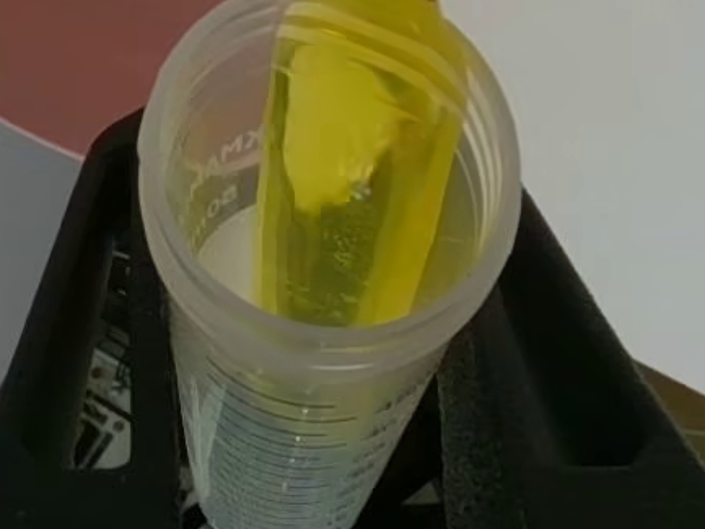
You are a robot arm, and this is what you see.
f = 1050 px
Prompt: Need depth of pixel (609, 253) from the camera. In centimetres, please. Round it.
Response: 34cm or so.

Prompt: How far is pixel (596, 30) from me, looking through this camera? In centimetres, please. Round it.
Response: About 26cm.

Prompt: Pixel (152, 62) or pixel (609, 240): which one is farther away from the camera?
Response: The more distant is pixel (609, 240).

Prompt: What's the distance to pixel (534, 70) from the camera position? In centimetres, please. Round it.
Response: The depth is 28cm.

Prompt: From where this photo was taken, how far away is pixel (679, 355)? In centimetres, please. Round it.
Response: Somewhere near 37cm.

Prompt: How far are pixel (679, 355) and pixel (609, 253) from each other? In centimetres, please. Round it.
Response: Best guess: 5cm.

